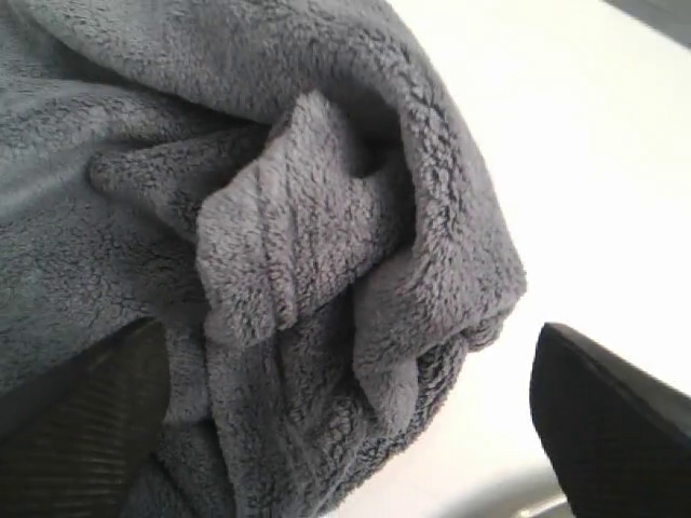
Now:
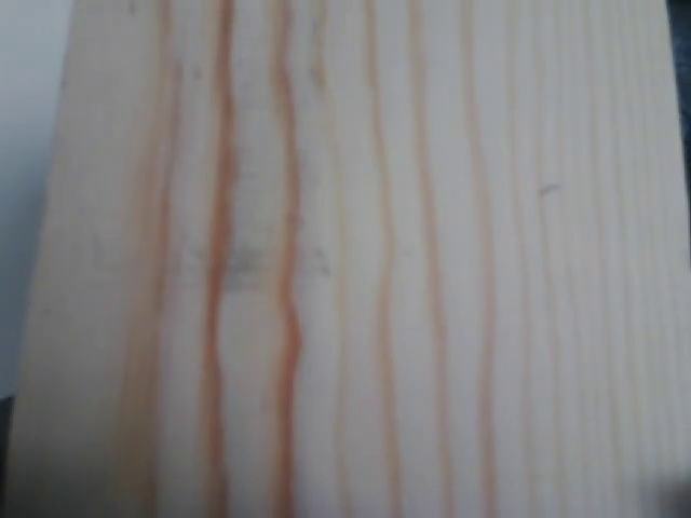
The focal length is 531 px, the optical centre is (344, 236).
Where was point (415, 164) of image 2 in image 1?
out of view
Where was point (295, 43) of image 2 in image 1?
out of view
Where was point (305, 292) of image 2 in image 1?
out of view
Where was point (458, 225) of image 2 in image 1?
out of view
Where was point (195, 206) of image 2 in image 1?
out of view
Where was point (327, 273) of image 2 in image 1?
out of view
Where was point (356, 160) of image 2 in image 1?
out of view
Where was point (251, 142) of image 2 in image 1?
out of view
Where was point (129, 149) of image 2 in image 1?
out of view
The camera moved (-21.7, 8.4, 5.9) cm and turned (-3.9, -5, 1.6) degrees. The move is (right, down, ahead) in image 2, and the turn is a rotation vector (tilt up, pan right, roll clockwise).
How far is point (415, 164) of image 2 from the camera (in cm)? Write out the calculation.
Match in image 1: out of view, so can't triangulate
Depth ≈ 6.3 cm
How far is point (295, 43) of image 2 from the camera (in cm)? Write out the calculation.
Match in image 1: out of view, so can't triangulate
Depth ≈ 6.5 cm
